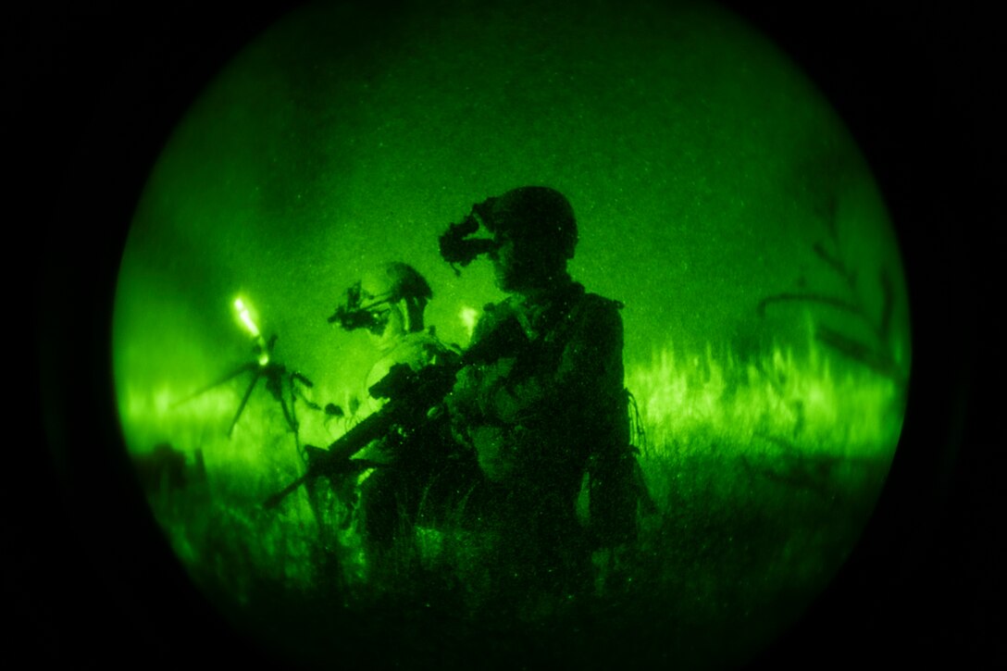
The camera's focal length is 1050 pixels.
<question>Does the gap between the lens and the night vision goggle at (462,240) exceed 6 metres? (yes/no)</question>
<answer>No.</answer>
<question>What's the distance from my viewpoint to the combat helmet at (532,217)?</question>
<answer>It's roughly 2.71 metres from the lens.</answer>
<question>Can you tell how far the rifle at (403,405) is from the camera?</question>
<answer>2.66 metres or so.</answer>
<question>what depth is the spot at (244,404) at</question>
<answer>2.71 metres, roughly.</answer>
